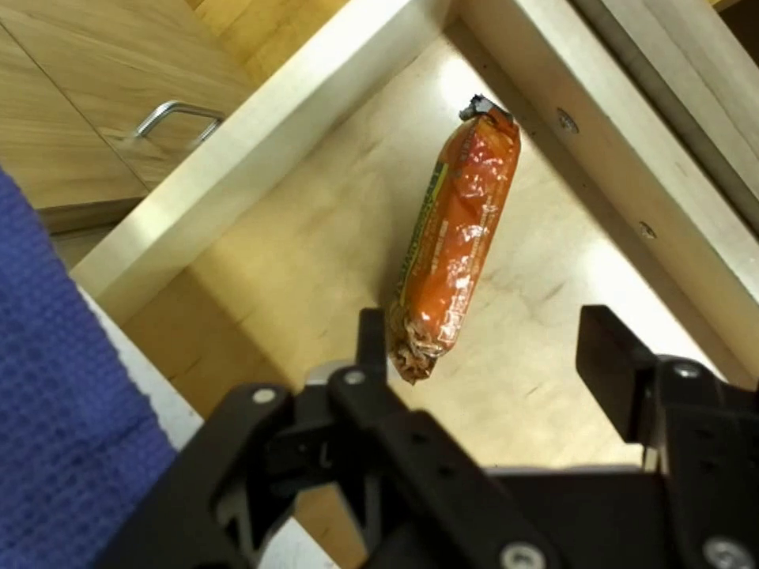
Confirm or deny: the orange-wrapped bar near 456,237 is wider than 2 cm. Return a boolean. true
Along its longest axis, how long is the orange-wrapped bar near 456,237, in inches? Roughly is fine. 5
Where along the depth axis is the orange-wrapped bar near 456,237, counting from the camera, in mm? 230
